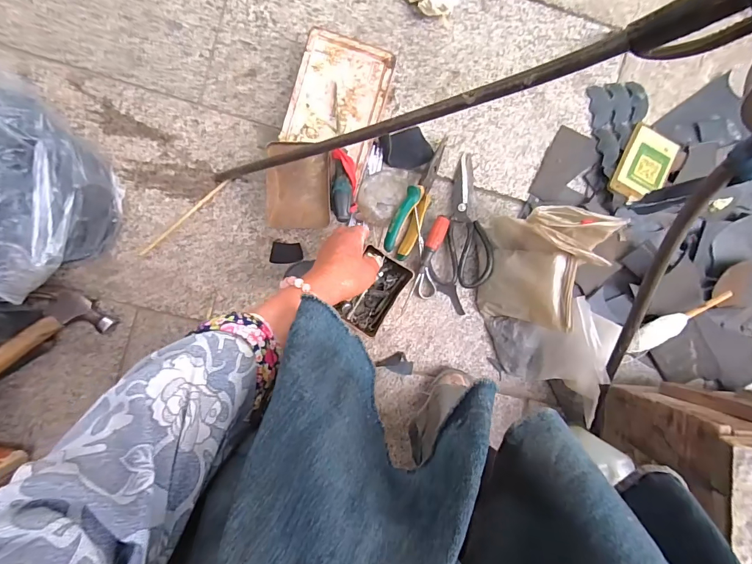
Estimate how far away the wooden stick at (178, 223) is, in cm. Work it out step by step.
Opposite edges: (140, 255), (227, 181)
Actual size across the view ≈ 16.5 cm
Apparent size = √((227 − 140)² + (255 − 181)²) = 114 px
Focal length ≈ 380 px
Depth = focal length × actual size / apparent size = 380 × 16.5 / 114 = 55.0 cm
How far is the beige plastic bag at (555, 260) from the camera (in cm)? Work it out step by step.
Opposite edges: (490, 240), (612, 264)
Actual size across the view ≈ 17.2 cm
Apparent size = √((612 − 490)² + (264 − 240)²) = 124 px
Depth = focal length × actual size / apparent size = 380 × 17.2 / 124 = 52.7 cm
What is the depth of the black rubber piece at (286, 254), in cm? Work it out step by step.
Opposite edges: (270, 253), (303, 253)
Actual size across the view ≈ 4.9 cm
Apparent size = 303 − 270 = 33 px
Depth = focal length × actual size / apparent size = 380 × 4.9 / 33 = 56.4 cm
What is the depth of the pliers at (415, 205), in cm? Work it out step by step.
Opposite edges: (439, 143), (410, 254)
Actual size across the view ≈ 16.6 cm
Apparent size = √((439 − 410)² + (254 − 143)²) = 115 px
Depth = focal length × actual size / apparent size = 380 × 16.6 / 115 = 54.9 cm
